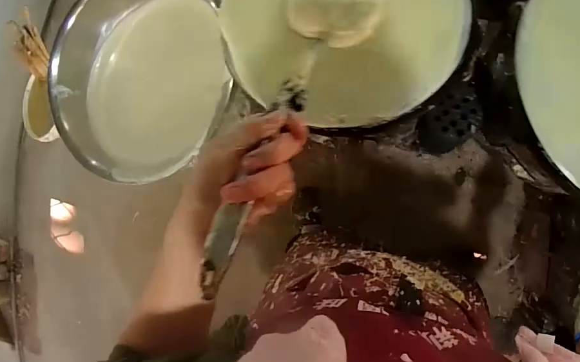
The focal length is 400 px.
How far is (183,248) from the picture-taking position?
1.036ft

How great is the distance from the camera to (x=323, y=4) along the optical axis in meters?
0.360

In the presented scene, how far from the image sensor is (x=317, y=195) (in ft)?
4.389

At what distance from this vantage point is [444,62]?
0.520 meters

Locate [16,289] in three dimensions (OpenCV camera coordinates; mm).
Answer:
(-1607, 552, 1842)

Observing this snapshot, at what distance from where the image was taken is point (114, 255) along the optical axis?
1.667 metres

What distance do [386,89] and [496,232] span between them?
88.9 cm

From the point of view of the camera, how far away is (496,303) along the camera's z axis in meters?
1.186

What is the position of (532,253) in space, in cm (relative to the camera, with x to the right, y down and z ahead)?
(81.3, 21.8, 113.9)

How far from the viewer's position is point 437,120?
2.198 ft

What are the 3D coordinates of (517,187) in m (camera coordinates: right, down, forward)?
(0.754, -0.001, 1.173)

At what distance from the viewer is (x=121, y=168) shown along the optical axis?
88.3 centimetres

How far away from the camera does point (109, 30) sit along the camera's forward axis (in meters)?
0.936
